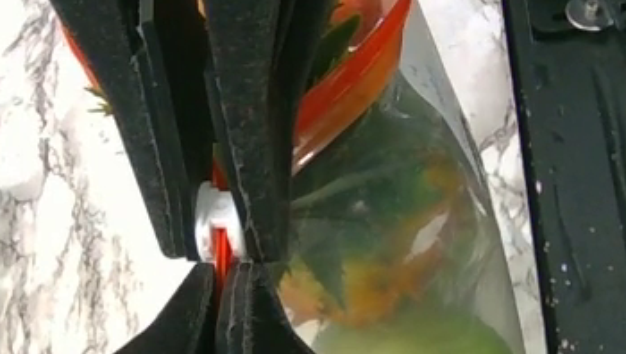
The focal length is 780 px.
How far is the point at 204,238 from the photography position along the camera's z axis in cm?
14.5

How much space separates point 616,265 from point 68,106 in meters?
0.364

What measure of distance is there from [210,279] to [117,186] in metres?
0.376

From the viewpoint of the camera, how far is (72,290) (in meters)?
0.461

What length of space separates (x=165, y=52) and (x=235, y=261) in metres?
0.044

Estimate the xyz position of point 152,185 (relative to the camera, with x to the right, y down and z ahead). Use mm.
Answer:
(-29, 1, 137)

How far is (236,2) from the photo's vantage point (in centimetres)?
11.2

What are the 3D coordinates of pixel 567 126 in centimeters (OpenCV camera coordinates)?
(14.1, -2.8, 44.1)

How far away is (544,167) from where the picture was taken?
1.416ft

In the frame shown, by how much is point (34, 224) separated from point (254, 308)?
413mm

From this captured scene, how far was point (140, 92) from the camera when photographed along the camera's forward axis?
0.405 feet

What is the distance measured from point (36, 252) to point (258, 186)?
386 mm

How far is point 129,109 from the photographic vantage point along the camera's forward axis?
0.414 feet

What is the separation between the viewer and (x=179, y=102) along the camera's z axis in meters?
0.129

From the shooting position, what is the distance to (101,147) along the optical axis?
51.0cm

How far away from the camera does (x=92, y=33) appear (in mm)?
117

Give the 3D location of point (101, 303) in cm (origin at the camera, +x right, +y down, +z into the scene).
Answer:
(-12.7, 7.5, 45.2)
